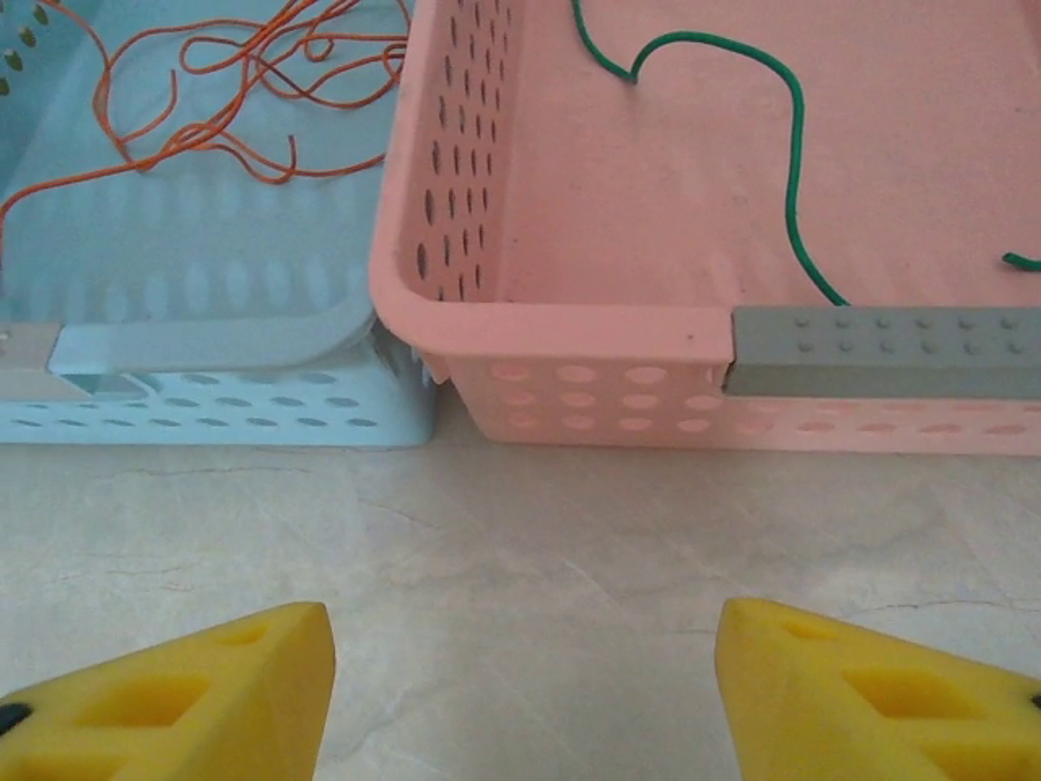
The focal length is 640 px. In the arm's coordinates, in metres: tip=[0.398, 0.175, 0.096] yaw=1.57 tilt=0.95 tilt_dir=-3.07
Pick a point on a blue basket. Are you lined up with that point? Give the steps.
Blue basket: at (243, 409)
Spot straight below the gripper: (555, 675)
Error right in the image ≈ -0.077 m
Error up in the image ≈ 0.062 m
Image right, in the arm's axes = (cos(yaw), sin(yaw)) = (cos(1.57), sin(1.57)) = (0.001, 1.000)
Image up, in the arm's axes = (-sin(yaw), cos(yaw)) = (-1.000, 0.001)
Move = error right * image right + error up * image up = -0.077 * (0.001, 1.000) + 0.062 * (-1.000, 0.001) = (-0.062, -0.077) m
New position = tip + move = (0.398, 0.175) + (-0.062, -0.077) = (0.336, 0.098) m
Distance to move = sqrt((-0.062)^2 + (-0.077)^2) = 0.099 m
Lined up (within 0.02 m)? 0.099 >= 0.02, so no
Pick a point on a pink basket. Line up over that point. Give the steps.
Pink basket: at (571, 391)
Spot straight below the gripper: (555, 675)
Error right in the image ≈ 0.009 m
Error up in the image ≈ 0.057 m
Image right, in the arm's axes = (cos(yaw), sin(yaw)) = (cos(1.57), sin(1.57)) = (0.001, 1.000)
Image up, in the arm's axes = (-sin(yaw), cos(yaw)) = (-1.000, 0.001)
Move = error right * image right + error up * image up = 0.009 * (0.001, 1.000) + 0.057 * (-1.000, 0.001) = (-0.057, 0.009) m
New position = tip + move = (0.398, 0.175) + (-0.057, 0.009) = (0.341, 0.184) m
Distance to move = sqrt((-0.057)^2 + 0.009^2) = 0.058 m
Lined up already (within 0.02 m)? 0.058 >= 0.02, so no
